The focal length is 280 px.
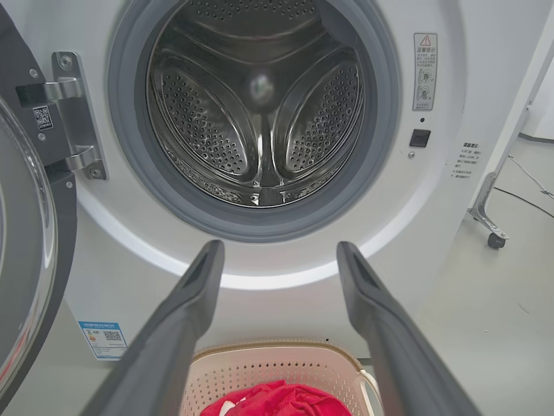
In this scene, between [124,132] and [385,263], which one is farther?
[385,263]

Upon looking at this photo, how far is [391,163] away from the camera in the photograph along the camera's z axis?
1.093 ft

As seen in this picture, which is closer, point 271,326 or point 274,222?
point 274,222

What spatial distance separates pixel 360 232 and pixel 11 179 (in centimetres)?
35.7

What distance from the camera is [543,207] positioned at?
3.995 ft

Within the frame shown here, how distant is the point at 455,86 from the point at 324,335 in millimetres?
406

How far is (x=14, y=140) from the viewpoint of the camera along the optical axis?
0.15 meters

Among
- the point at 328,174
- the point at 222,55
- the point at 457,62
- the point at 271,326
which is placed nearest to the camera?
the point at 457,62

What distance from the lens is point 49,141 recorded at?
0.25 meters

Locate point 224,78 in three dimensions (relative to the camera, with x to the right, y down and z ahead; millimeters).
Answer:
(-62, -154, 334)

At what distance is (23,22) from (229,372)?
1.552 feet

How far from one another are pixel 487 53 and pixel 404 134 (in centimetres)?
10.7

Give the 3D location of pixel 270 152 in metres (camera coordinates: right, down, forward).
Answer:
(-0.008, -0.074, 0.380)

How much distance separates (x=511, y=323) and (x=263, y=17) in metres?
0.85

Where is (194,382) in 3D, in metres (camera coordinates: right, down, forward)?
(-0.116, 0.247, 0.397)

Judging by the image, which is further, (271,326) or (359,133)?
(271,326)

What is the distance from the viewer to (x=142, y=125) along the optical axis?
0.31m

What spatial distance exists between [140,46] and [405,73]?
26.3 cm

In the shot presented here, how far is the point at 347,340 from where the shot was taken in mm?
482

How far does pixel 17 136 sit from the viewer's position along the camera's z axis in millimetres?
154

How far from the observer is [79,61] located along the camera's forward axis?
10.33 inches

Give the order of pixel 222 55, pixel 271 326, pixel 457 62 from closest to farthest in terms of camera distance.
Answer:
pixel 457 62, pixel 222 55, pixel 271 326

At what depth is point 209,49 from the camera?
309 mm
